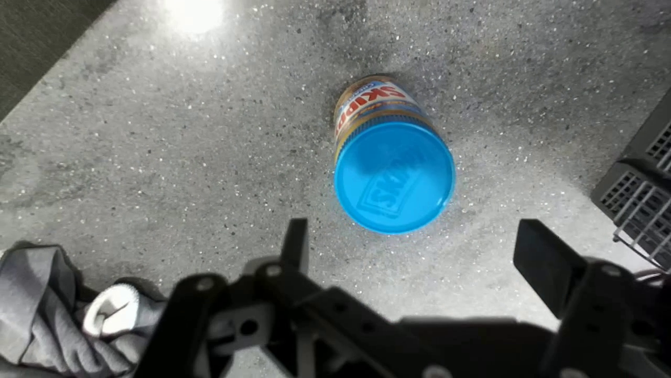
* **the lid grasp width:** 72 millimetres.
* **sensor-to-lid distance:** 229 millimetres.
